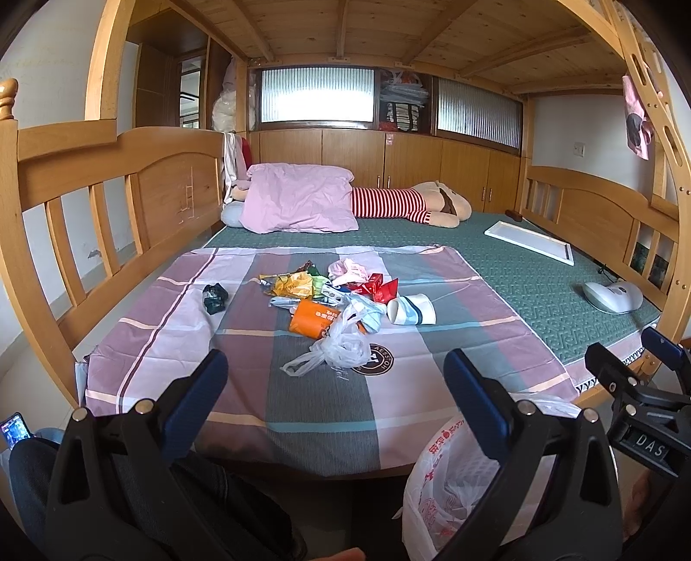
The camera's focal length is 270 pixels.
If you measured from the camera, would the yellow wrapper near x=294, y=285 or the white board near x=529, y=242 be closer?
the yellow wrapper
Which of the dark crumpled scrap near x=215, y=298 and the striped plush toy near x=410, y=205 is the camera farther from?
the striped plush toy
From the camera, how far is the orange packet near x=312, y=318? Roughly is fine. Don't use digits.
forty-seven centimetres
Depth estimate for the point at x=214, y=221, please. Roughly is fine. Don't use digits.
one hundred nine centimetres
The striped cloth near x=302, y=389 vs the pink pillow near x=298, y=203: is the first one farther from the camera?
no
